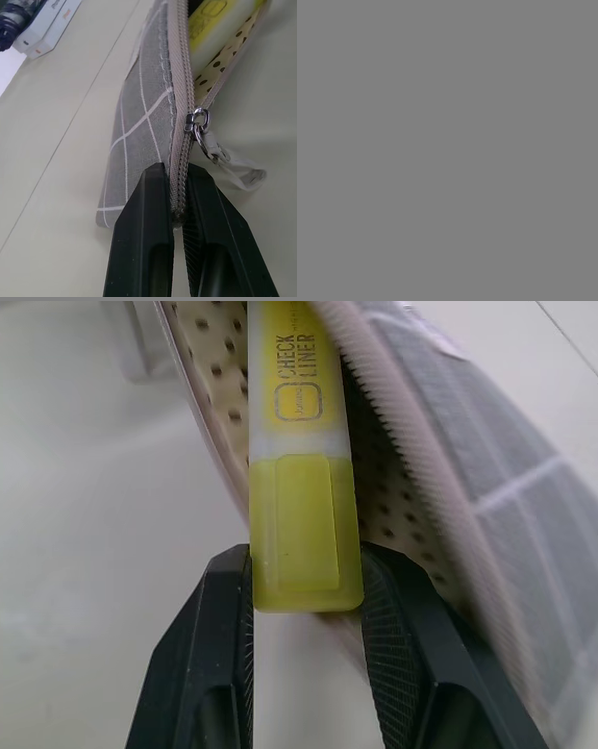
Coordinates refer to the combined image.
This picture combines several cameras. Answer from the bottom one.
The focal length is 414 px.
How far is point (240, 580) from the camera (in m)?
0.08
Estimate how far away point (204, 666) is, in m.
0.06
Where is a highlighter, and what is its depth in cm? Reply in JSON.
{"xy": [301, 478], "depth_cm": 9.3}
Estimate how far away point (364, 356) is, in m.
0.08
